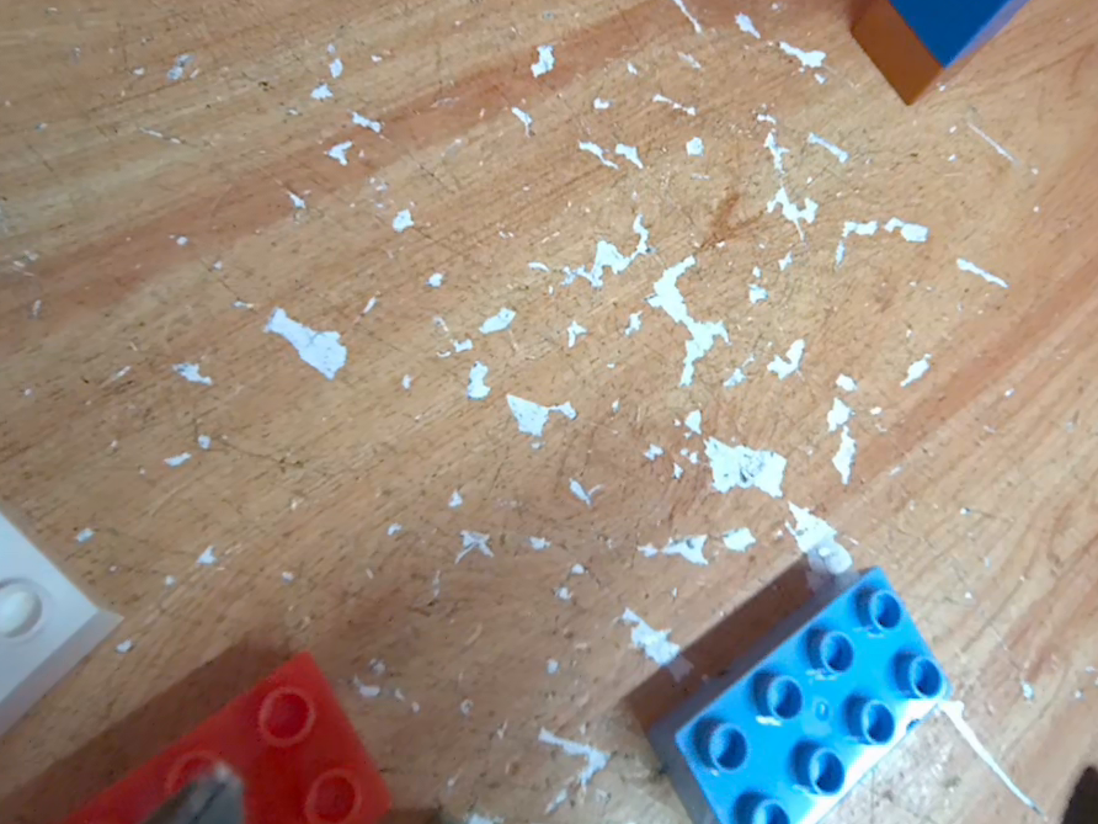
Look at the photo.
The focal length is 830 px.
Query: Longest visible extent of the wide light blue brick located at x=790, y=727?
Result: 0.065 meters.
